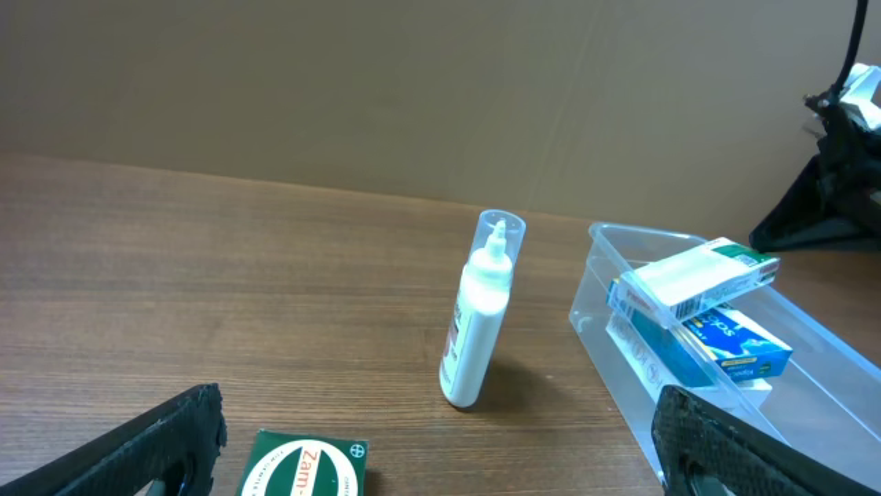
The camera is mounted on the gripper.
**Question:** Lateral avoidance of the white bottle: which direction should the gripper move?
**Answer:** left

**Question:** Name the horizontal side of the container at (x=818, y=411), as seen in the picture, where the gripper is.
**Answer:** left

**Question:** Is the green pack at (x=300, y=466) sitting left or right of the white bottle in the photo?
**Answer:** left

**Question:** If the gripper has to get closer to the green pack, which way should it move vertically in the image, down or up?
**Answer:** down

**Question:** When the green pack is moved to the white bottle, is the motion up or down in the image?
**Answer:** up

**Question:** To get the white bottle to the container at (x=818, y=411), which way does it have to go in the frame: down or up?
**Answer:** down

